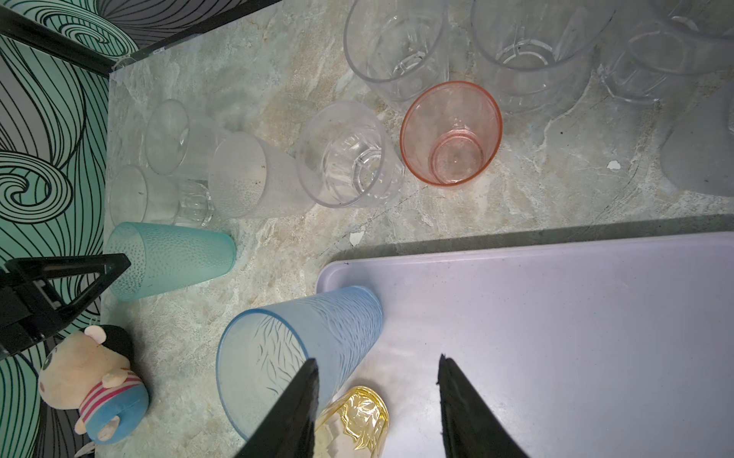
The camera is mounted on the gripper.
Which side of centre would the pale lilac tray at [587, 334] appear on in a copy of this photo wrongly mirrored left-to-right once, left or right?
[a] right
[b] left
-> b
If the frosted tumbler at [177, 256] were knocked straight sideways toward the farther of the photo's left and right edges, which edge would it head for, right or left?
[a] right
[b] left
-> a
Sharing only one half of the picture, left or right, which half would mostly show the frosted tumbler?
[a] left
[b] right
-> a
